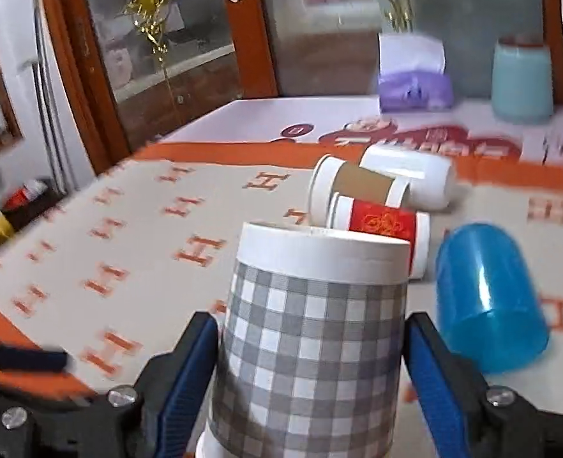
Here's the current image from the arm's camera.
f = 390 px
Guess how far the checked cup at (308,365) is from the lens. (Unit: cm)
9.3 centimeters
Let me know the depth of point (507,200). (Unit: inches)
14.6 inches
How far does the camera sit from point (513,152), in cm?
46.1 centimeters
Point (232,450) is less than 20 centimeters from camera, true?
Yep
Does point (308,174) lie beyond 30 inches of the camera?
Nope
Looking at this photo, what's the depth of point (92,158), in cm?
136.7 centimeters
